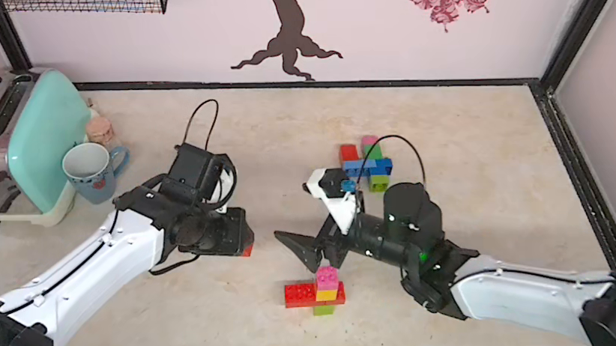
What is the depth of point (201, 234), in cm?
71.5
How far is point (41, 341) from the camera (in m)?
0.429
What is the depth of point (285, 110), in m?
1.197
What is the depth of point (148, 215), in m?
0.599
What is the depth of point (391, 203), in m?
0.675
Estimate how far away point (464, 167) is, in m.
1.091
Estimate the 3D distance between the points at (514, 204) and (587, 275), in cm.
54.2
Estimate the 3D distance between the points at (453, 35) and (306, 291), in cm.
67.0
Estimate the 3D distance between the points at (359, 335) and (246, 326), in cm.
18.4
